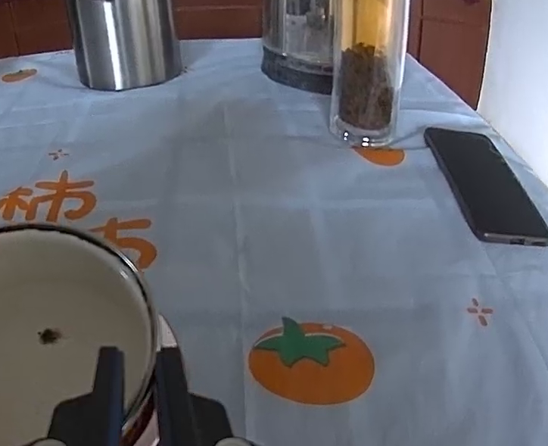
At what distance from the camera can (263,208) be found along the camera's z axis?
0.33 m

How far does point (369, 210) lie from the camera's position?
1.096 ft

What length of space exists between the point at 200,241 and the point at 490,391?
197 mm

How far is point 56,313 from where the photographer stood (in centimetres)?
14.5

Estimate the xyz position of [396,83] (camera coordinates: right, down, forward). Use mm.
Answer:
(115, -121, 394)

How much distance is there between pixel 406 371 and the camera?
0.738 feet

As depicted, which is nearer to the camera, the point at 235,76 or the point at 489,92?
the point at 235,76

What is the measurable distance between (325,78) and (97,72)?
26.4 centimetres

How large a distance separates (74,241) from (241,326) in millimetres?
115

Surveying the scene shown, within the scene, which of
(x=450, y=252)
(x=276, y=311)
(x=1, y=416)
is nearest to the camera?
(x=1, y=416)

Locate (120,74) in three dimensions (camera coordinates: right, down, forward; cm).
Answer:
(-16.9, -17.4, 49.6)

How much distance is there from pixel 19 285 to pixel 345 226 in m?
0.22

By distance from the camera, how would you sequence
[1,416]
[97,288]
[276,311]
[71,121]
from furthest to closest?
[71,121]
[276,311]
[97,288]
[1,416]

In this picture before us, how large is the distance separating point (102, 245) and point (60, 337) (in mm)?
35

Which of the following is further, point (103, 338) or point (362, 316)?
point (362, 316)

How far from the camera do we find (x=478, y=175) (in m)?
0.38

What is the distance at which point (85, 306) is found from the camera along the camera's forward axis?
5.75 inches

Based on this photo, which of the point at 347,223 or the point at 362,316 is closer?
the point at 362,316

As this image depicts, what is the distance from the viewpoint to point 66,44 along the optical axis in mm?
1985

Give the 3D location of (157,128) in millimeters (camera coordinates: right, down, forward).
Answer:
(-107, -90, 422)

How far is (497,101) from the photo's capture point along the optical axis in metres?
2.17

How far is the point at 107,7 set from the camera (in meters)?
0.45

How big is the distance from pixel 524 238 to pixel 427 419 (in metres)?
0.18
